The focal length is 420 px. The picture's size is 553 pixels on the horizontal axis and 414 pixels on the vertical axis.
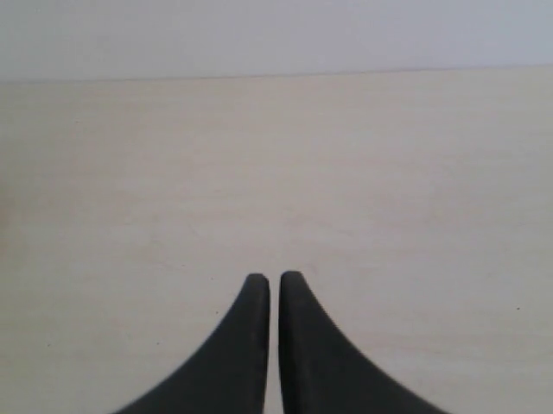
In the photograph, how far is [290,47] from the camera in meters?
0.63

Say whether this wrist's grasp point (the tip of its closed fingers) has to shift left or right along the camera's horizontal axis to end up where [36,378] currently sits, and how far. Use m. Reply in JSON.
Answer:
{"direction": "left", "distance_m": 0.158}

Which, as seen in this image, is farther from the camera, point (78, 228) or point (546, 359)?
point (78, 228)

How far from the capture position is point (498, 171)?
434mm

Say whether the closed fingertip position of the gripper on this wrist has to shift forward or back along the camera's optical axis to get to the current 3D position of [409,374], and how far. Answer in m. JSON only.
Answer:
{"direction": "forward", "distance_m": 0.153}

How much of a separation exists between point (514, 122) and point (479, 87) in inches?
3.79

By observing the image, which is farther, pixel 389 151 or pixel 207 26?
pixel 207 26

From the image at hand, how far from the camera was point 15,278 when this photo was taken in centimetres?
35.7

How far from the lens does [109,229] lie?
397 millimetres

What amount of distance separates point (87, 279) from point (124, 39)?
1.392ft

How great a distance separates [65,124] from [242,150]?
252mm

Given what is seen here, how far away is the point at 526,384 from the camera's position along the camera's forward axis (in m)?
0.27

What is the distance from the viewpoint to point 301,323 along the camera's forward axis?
0.09m

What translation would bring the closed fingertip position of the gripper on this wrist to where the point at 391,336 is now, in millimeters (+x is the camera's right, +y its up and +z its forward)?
(81, -70, 175)

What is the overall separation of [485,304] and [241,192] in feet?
0.77

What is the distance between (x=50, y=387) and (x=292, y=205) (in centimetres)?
23.7

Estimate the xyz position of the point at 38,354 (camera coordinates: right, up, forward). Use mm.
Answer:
(-165, -115, 299)

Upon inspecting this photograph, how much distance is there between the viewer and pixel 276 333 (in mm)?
109

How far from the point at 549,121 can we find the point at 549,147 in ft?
0.20

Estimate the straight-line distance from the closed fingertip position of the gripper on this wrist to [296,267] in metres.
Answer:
0.23

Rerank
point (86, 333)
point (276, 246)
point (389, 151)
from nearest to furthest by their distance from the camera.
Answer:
point (86, 333) < point (276, 246) < point (389, 151)

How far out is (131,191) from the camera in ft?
1.45

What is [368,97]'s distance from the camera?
22.75 inches

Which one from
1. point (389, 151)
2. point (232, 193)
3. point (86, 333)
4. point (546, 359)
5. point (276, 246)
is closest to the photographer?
point (546, 359)

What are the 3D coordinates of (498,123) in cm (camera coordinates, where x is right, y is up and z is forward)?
(26.3, 7.8, 50.5)

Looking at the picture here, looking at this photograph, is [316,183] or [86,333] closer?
[86,333]

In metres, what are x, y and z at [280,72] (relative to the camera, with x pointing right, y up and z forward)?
(0.008, 0.181, 0.654)
